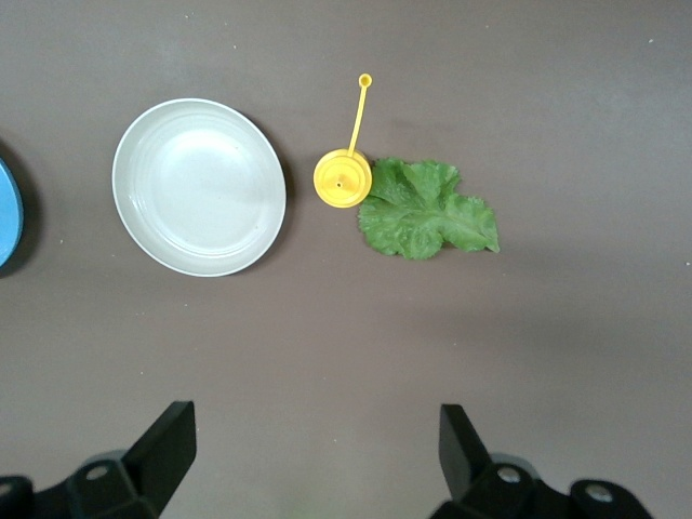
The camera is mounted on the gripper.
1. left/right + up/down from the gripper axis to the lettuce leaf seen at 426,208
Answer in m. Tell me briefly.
Go 0.10 m right and 0.08 m up.
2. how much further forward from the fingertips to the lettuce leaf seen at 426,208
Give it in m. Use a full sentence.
For the fingertips to be even with the lettuce leaf seen at 426,208, the arm must advance 0.32 m.
